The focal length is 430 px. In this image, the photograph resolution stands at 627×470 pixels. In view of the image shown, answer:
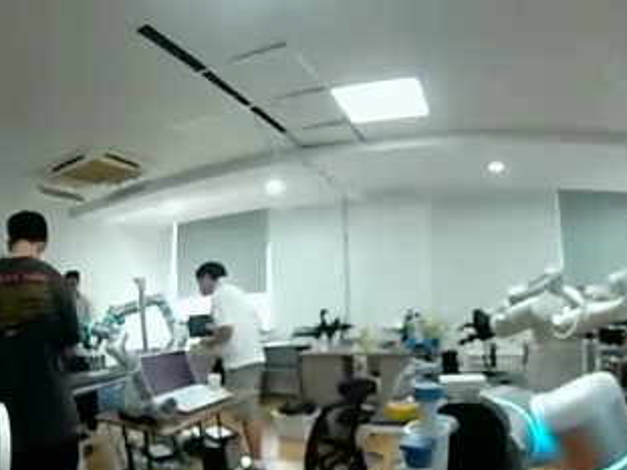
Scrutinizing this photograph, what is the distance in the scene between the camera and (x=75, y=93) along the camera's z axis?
7.937ft

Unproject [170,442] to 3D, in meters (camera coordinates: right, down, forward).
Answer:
(-0.976, 1.284, 2.444)

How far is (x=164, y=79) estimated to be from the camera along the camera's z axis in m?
2.498

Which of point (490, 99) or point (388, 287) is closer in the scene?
point (490, 99)

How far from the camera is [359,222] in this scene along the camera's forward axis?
524.3 cm

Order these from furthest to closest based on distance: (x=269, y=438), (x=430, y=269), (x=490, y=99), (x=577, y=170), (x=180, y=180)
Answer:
(x=430, y=269) > (x=180, y=180) > (x=577, y=170) > (x=269, y=438) > (x=490, y=99)

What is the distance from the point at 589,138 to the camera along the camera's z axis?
307.4 cm

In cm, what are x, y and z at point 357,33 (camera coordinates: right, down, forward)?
(20.2, -113.4, 218.3)

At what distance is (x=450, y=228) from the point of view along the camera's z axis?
4.862m

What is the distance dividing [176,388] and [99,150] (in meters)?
2.394

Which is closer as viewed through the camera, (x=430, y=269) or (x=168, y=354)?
(x=168, y=354)

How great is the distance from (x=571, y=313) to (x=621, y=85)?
6.484 feet

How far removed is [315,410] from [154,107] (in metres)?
2.887

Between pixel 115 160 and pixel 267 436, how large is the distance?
9.395ft

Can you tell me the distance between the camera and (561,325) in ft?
4.347

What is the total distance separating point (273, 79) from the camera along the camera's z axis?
268.6cm

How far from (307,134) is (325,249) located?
1.988m

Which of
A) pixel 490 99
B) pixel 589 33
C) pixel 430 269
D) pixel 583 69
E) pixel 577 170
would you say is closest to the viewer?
pixel 589 33

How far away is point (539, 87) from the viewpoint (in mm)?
2566

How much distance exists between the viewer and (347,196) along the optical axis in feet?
17.539

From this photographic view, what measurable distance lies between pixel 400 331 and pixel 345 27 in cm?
285.5

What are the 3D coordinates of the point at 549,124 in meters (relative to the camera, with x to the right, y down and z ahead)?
(1.874, -1.028, 3.103)

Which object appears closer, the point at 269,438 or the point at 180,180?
the point at 269,438
